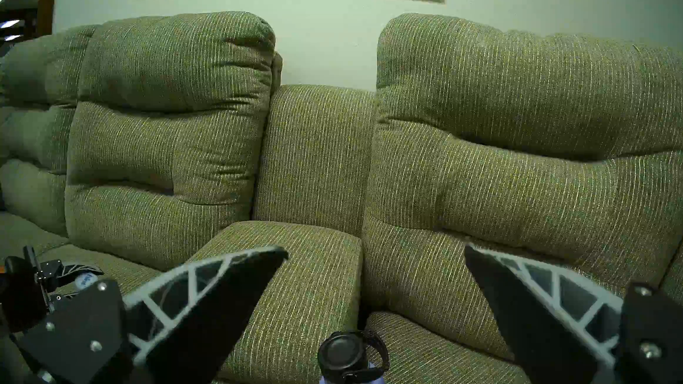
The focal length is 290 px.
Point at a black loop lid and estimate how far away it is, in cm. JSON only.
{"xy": [343, 359], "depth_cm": 25.2}
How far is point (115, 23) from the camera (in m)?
0.652
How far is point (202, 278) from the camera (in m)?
0.077
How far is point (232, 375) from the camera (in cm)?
34.5
